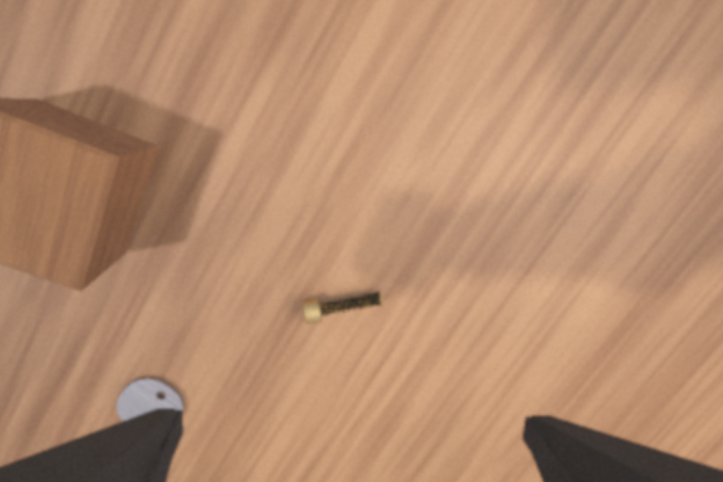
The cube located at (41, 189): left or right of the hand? left
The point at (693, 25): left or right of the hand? right
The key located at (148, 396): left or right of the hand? left
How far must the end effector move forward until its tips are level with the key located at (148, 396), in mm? 83
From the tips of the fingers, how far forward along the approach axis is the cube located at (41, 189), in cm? 4.1
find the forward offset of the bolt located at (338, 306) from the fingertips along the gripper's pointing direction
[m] 0.080
